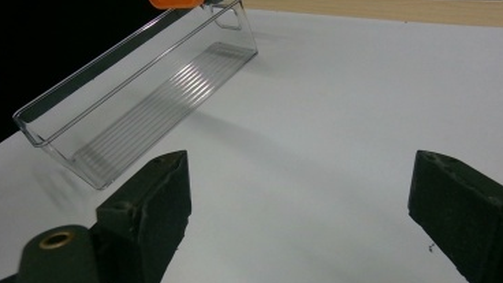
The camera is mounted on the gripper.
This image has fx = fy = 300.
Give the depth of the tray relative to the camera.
15.4 inches

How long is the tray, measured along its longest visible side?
9.9 inches

